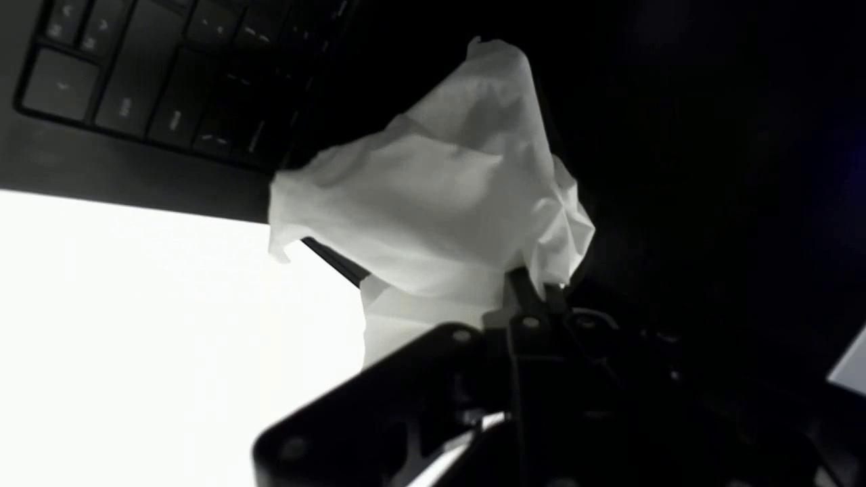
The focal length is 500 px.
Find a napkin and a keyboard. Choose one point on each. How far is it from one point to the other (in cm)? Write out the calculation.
Napkin: at (434, 203), depth ≈ 16.7 cm
Keyboard: at (156, 88), depth ≈ 17.7 cm
Gap across the image ≈ 10.7 cm
Depth gap = 17.7 − 16.7 = 1.0 cm
Distance = √(gap across the image² + depth gap²) = √(10.7² + 1.0²) = 10.7 cm
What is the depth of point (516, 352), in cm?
10.9
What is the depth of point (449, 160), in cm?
16.7
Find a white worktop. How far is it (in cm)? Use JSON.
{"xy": [156, 337], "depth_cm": 23.5}
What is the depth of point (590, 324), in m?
0.13
